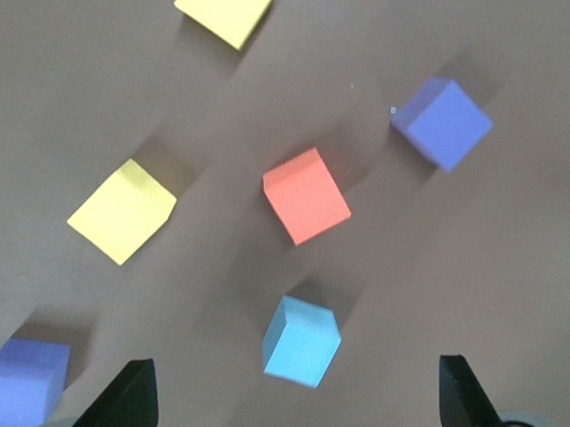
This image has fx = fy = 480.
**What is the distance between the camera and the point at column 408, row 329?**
It's 56.2 cm away.

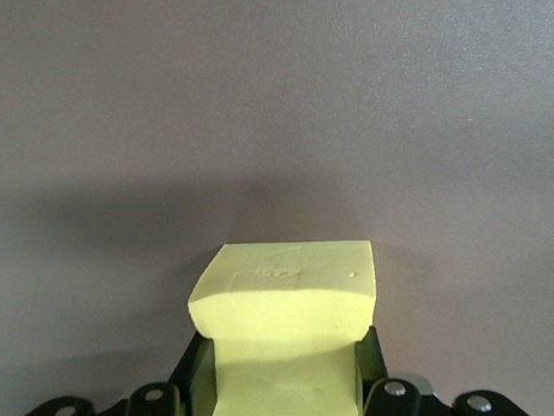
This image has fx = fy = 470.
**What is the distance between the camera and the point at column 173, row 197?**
It's 20.3 cm away.

